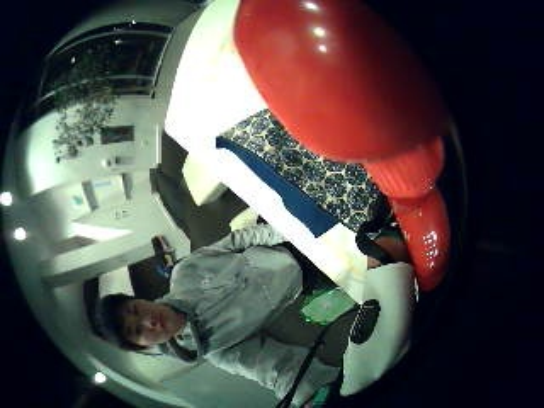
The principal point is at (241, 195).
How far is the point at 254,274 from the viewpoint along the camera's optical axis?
0.399 m

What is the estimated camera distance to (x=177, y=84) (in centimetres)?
47.2

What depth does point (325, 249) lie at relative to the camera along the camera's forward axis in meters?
0.241

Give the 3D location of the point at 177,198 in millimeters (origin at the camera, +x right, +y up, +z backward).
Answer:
(-1114, -52, -2161)

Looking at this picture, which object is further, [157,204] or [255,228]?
[157,204]

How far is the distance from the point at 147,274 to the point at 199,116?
3.393 metres

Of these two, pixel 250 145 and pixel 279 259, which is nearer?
pixel 250 145

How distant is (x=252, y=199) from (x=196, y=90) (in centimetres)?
43.9

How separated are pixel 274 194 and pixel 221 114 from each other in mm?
261

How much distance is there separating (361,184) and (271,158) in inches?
5.91

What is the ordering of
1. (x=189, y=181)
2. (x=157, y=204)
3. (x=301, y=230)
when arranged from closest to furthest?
(x=301, y=230) < (x=189, y=181) < (x=157, y=204)

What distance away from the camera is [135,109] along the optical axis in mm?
1669

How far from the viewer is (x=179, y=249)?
252.8 cm

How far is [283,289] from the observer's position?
0.388 meters

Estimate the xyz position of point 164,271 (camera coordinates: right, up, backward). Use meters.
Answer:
(-1.669, -1.647, -2.320)

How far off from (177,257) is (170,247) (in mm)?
264

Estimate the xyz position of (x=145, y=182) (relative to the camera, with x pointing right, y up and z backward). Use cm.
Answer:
(-261.9, 33.7, -307.7)

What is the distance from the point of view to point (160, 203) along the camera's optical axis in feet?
9.830

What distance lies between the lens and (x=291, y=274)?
0.443 meters

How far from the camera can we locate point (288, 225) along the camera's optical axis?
29.1 cm

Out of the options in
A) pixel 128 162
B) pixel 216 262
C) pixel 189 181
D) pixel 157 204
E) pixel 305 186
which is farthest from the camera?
pixel 157 204

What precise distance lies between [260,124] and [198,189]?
996 mm
